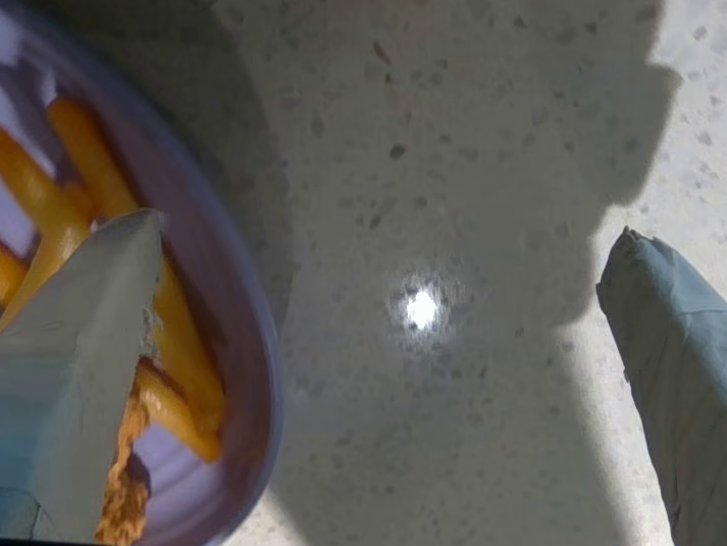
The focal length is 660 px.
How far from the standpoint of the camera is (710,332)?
0.099m

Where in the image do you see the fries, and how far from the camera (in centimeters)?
(22, 187), 14.5 centimeters

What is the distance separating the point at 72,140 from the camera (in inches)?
5.49

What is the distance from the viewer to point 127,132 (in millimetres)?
139

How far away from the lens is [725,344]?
97mm

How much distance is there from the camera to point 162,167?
141 mm

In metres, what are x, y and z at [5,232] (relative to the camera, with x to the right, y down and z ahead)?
(-0.091, -0.010, 0.161)

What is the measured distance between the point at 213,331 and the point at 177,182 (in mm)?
39

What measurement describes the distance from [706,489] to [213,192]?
0.105 m

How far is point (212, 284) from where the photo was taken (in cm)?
15.4

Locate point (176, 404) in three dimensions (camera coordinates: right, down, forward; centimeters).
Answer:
(-4.7, 3.3, 16.1)

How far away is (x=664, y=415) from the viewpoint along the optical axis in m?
0.104

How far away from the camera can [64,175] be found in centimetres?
15.0
